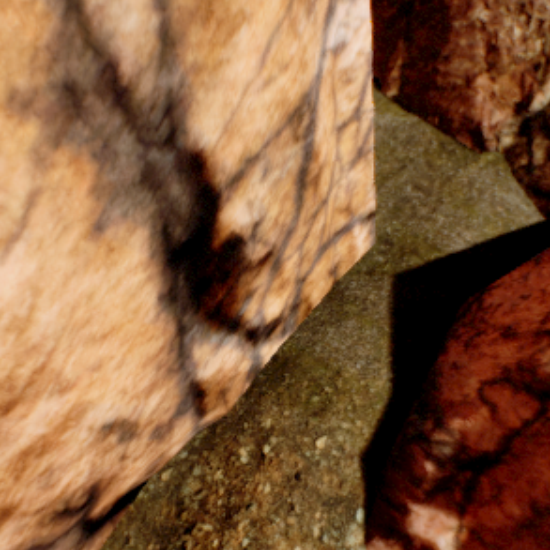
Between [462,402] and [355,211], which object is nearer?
[462,402]

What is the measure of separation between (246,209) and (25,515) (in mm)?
3889

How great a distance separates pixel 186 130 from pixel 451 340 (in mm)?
5796

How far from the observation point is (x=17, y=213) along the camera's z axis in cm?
395

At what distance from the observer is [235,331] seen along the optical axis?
806 centimetres

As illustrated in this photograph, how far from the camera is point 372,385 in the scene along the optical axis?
29.7ft

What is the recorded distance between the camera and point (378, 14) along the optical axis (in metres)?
14.3

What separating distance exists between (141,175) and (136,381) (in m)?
2.40

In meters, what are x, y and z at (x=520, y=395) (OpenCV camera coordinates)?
(3.21, 1.61, 7.71)

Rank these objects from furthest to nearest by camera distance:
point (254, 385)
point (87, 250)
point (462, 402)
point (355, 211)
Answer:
point (355, 211)
point (254, 385)
point (462, 402)
point (87, 250)

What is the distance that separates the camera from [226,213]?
6390mm

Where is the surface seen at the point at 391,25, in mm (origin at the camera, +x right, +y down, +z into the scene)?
(2540, -5304, 14124)

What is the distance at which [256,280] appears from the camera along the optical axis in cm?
787

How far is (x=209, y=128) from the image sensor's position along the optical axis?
5.45 m

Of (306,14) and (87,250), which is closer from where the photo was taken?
(87,250)

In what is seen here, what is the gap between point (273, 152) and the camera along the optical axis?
6.69 meters

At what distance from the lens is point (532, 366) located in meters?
7.84

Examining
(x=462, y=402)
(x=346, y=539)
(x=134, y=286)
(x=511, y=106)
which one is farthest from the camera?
(x=511, y=106)

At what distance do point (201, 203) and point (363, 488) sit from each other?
15.0 ft

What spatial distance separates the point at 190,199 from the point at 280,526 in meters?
4.52

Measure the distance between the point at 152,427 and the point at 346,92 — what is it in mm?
4936

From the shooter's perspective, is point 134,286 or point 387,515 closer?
point 134,286

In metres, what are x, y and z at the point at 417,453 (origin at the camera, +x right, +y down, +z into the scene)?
(1.92, 2.44, 7.84)
